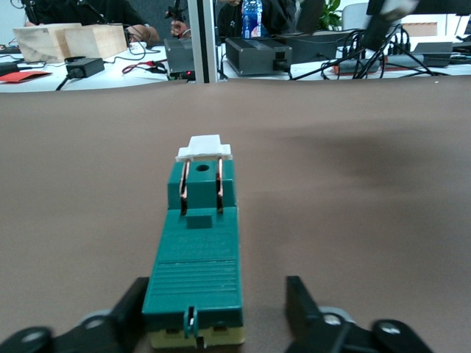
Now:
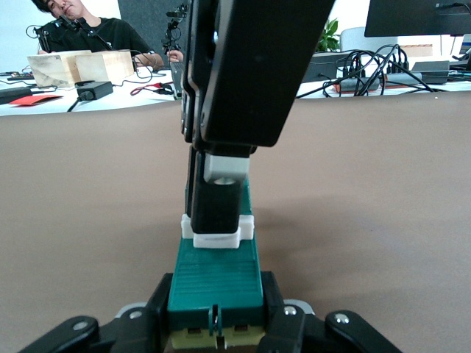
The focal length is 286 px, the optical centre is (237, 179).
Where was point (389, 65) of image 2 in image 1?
[391, 45]
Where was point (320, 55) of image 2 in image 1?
[320, 34]
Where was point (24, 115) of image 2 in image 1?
[10, 93]
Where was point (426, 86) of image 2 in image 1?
[427, 69]
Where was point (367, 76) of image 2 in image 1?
[367, 58]
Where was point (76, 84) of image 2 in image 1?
[66, 60]
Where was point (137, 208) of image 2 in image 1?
[125, 197]
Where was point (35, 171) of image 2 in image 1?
[21, 156]
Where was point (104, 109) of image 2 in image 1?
[95, 88]
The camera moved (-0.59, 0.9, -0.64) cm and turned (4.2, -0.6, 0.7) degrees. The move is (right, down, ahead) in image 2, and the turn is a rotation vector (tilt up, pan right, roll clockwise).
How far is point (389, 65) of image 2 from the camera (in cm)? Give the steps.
Match in image 1: (391, 45)
Lens distortion: small
Corrected for the turn = (391, 45) rotated by (-4.2, 0.6, -0.7) degrees = (389, 67)
Parallax in y = 67 - 65 = 2 px, too small to triangulate
Depth ≈ 66.5 cm
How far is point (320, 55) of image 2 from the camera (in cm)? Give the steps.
Match in image 1: (320, 34)
Lens distortion: small
Corrected for the turn = (320, 34) rotated by (-4.2, 0.6, -0.7) degrees = (319, 58)
Parallax in y = 58 - 55 = 3 px, too small to triangulate
Depth ≈ 76.7 cm
